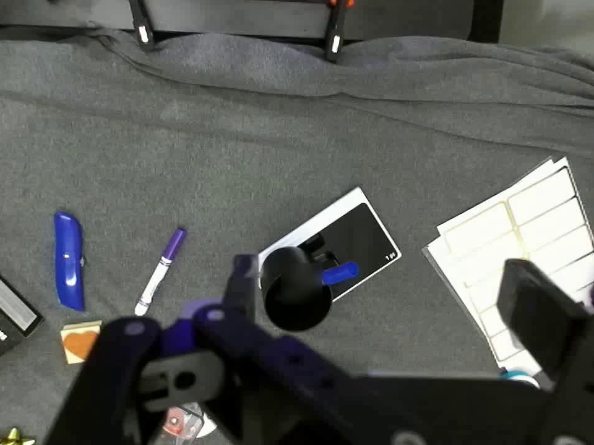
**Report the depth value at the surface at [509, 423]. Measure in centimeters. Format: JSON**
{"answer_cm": 8.3}

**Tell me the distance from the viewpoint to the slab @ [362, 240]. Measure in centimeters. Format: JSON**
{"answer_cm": 64.4}

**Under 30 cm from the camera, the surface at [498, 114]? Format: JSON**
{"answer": false}

